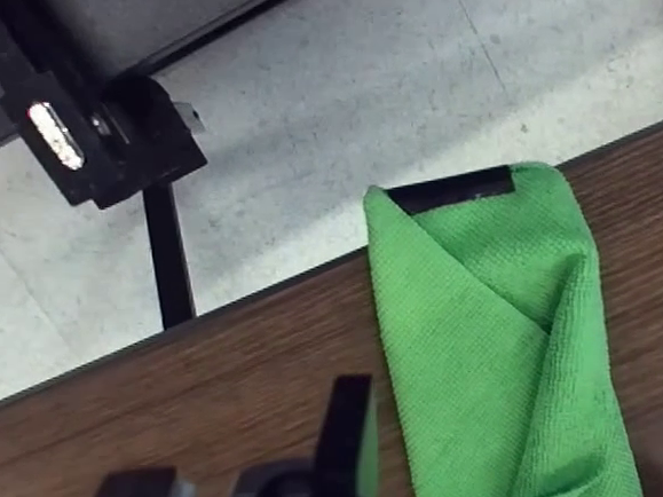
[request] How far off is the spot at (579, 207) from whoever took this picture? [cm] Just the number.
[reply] 32.2
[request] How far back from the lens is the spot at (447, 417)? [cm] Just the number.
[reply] 30.5
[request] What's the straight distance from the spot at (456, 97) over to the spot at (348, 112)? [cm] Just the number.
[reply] 12.0
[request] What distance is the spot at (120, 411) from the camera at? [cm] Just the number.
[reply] 34.1
